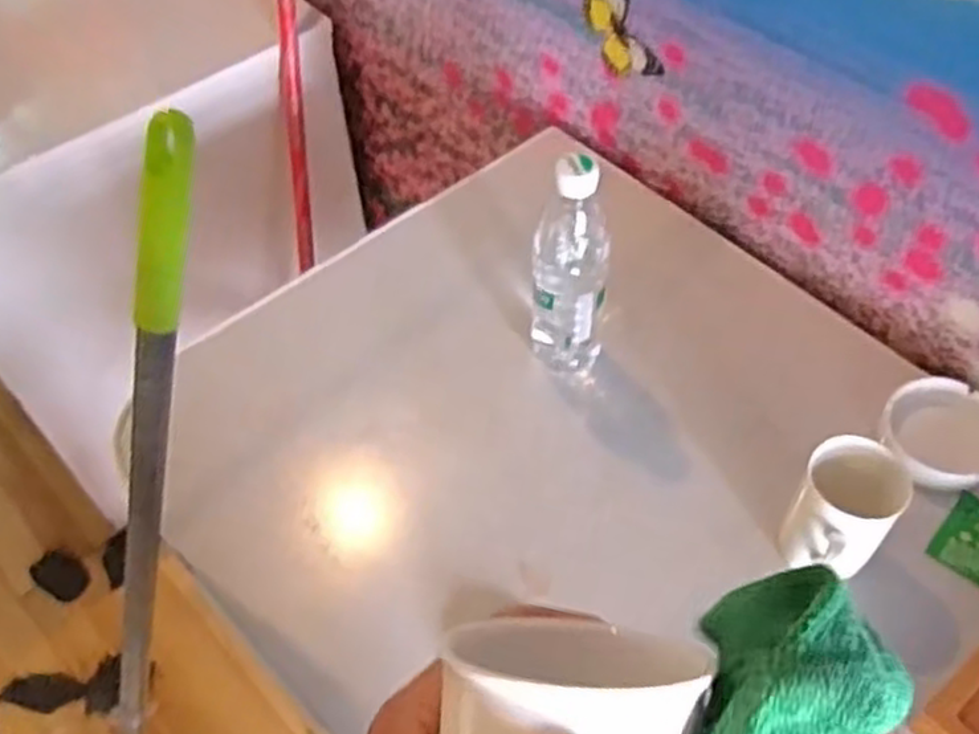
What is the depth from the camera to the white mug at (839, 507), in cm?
63.8
